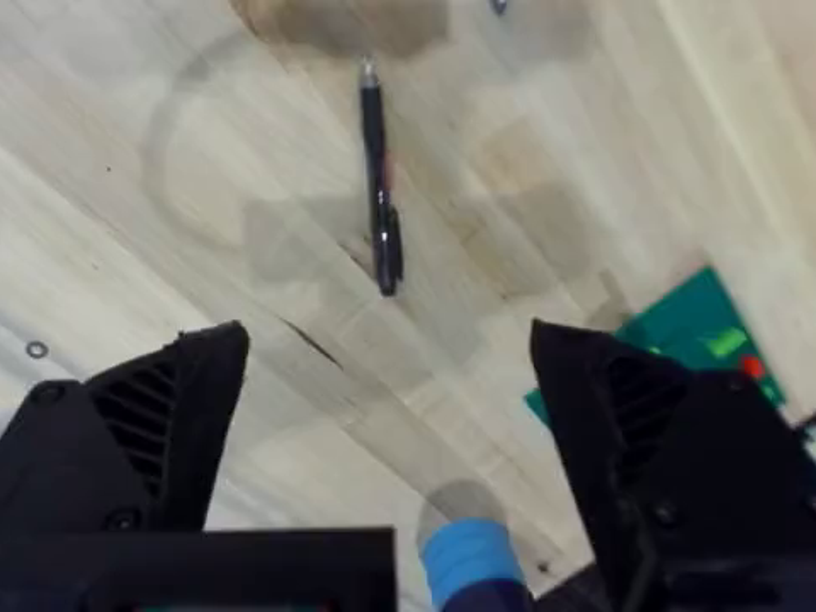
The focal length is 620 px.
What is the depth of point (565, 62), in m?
0.354
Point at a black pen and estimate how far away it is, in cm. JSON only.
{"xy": [378, 179], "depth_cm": 35.9}
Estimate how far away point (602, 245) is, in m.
0.409
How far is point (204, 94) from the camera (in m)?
0.328
